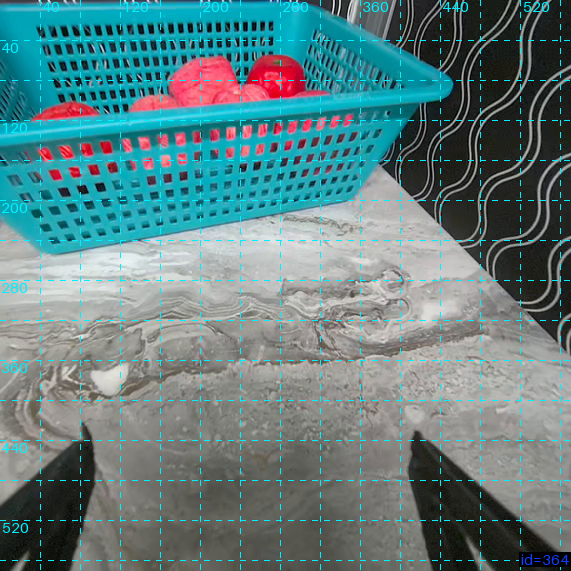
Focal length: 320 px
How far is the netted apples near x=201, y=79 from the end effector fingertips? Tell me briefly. About 13.1 in straight-line.
